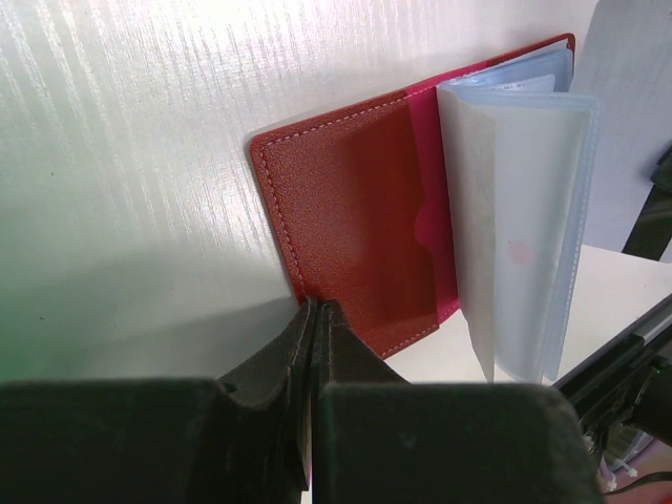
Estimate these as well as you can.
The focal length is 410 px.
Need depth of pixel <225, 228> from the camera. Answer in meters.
Roughly 0.128 meters from the viewpoint.
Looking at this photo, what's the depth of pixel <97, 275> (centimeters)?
Roughly 11.2 centimeters.
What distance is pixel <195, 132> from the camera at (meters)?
It's about 0.115 meters away.
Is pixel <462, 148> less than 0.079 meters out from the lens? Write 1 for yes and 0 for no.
0
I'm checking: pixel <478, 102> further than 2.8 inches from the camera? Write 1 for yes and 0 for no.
1
